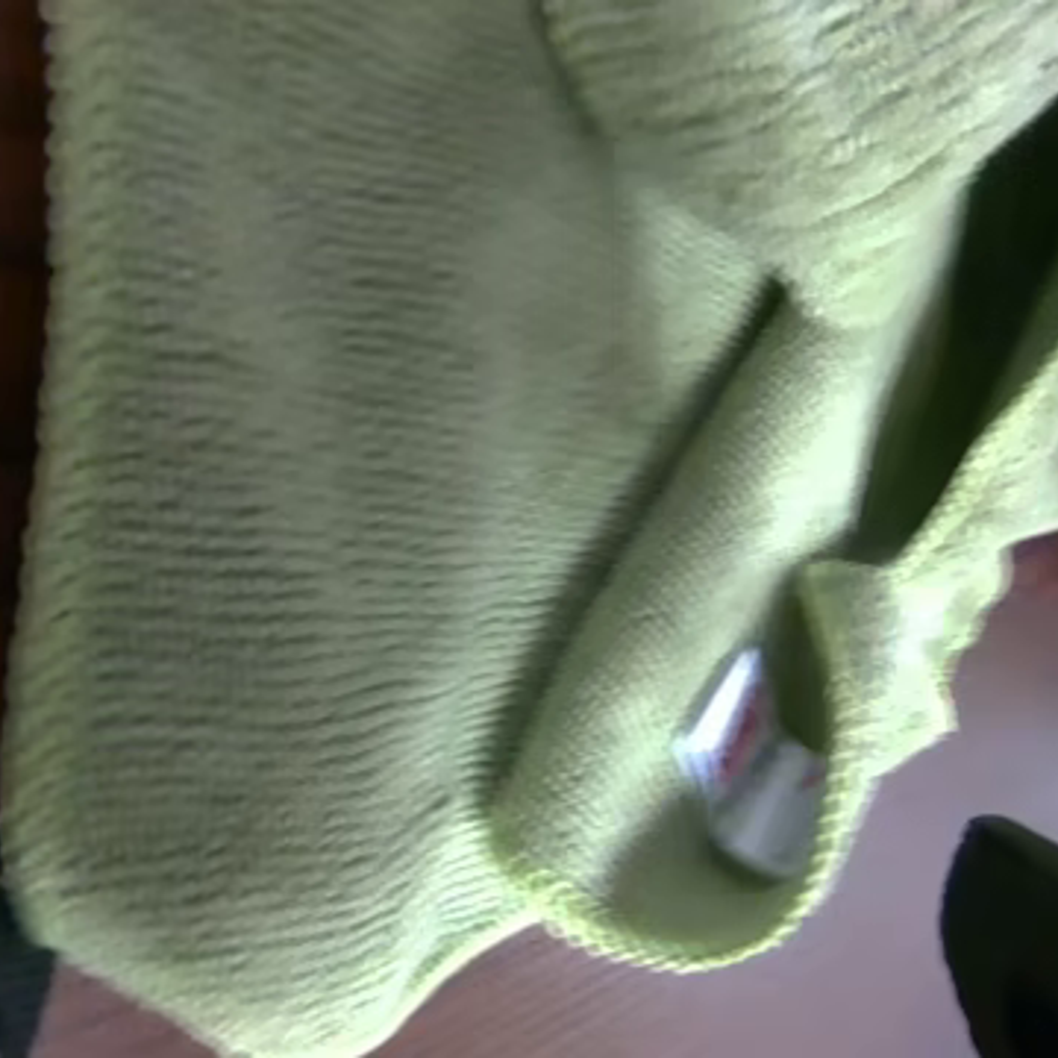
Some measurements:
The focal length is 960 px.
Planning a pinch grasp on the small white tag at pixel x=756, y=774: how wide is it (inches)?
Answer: 0.7 in
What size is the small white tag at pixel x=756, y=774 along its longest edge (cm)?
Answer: 2.6 cm
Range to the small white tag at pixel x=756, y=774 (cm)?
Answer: 14.9 cm
